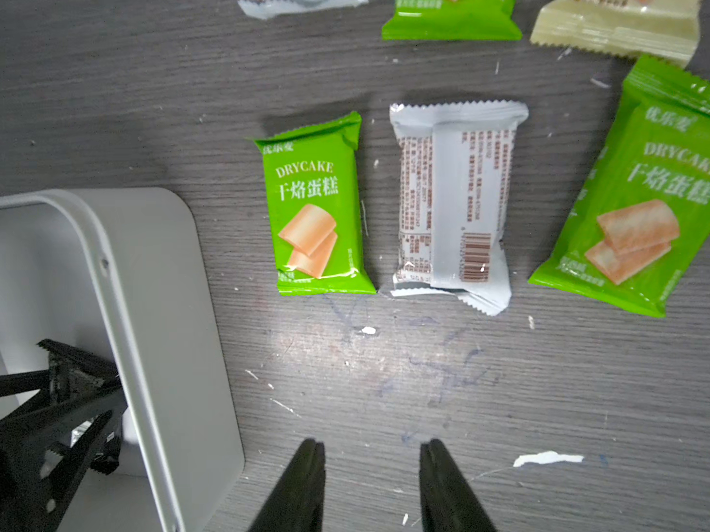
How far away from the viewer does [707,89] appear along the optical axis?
0.103 meters

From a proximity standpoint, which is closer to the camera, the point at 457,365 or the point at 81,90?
the point at 457,365

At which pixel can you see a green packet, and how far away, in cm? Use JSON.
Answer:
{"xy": [317, 211], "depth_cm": 15.5}

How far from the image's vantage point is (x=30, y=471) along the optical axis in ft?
0.555

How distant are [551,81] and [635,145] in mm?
40

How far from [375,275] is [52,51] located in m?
0.214

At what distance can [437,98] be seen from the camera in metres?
0.142

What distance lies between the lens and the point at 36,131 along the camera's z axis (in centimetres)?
21.4

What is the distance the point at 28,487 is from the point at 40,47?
0.706 ft

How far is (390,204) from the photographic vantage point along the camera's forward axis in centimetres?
15.9

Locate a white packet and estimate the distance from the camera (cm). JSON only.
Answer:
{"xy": [454, 201], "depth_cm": 13.6}

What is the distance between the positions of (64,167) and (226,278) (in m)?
0.119

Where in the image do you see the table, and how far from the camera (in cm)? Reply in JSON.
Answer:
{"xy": [635, 403], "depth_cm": 14.4}

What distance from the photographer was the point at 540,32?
4.74 inches

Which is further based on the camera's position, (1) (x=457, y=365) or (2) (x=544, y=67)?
(1) (x=457, y=365)

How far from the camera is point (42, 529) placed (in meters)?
0.171

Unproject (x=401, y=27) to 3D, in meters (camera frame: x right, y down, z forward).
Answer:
(0.019, -0.089, 0.130)

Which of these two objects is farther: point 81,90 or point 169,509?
point 81,90

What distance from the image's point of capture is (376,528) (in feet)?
0.674

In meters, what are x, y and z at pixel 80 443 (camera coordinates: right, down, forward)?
(-0.153, 0.093, 0.198)
